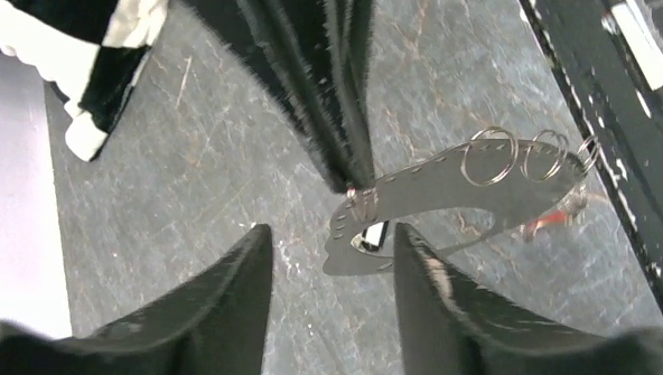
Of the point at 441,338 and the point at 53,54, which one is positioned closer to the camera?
the point at 441,338

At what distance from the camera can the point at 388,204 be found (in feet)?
1.456

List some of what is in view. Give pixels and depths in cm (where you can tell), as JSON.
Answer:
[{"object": "thin grey metal keyring", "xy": [438, 185]}, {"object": "tiny red key", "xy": [550, 223], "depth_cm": 37.3}]

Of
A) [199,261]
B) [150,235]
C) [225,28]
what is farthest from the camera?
[150,235]

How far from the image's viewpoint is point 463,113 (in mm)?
414

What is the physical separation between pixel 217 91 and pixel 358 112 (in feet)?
1.508

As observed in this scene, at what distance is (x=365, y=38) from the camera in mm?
157

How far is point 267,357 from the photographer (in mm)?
505

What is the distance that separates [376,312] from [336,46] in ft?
1.178

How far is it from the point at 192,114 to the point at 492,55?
0.365 m

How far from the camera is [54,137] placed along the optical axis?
30.35 inches

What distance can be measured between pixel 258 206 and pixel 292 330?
135 mm

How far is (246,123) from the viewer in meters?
0.548

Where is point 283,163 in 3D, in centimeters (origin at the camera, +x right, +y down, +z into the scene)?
(-5.0, -2.5, 51.5)

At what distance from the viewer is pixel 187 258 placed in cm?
58.1

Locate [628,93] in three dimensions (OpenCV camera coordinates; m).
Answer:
(0.218, -0.069, 0.348)

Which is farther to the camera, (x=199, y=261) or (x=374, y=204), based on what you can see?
(x=199, y=261)

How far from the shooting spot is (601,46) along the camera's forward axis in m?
0.359
